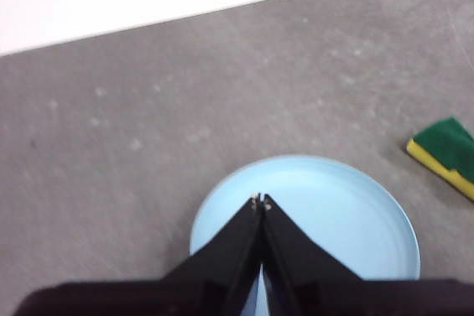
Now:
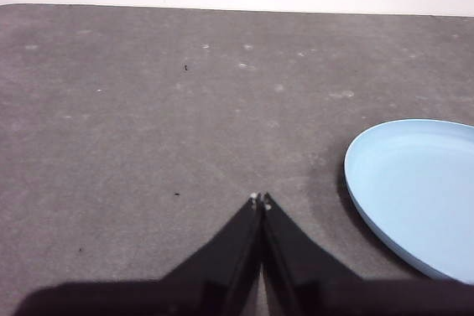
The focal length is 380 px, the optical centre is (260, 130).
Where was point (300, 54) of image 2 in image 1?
[156, 88]
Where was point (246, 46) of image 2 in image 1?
[98, 92]
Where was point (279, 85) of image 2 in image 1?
[136, 141]
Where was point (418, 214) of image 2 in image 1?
hidden
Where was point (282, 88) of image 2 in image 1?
[138, 143]
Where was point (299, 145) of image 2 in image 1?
[158, 218]
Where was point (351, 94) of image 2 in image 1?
[208, 131]
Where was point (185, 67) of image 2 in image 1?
[32, 143]
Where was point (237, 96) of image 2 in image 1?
[92, 170]
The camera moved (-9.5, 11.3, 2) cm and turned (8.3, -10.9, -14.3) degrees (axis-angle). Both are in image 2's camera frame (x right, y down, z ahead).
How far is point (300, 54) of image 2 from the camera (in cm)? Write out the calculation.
Same point in image 1: (156, 88)
Lens distortion: small
Corrected for the turn = (156, 88) rotated by (-8.3, 10.9, 14.3) degrees = (237, 129)
Shift in y = 129 - 54 = 75 px
Pixels from centre = 129 - 130 = -1 px
Depth = (focal length * move down - pixels from centre * move ahead) / shift = (380 * 11.3 - (-1) * 2) / 75 = (4294 - (-2)) / 75 = 4296 / 75 = 57.3 cm
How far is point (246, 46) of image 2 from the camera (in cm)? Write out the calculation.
Same point in image 1: (98, 92)
Lens distortion: small
Corrected for the turn = (98, 92) rotated by (-8.3, 10.9, 14.3) degrees = (185, 120)
Shift in y = 120 - 46 = 74 px
Pixels from centre = 120 - 130 = -10 px
Depth = (focal length * move down - pixels from centre * move ahead) / shift = (380 * 11.3 - (-10) * 2) / 74 = (4294 - (-20)) / 74 = 4314 / 74 = 58.3 cm
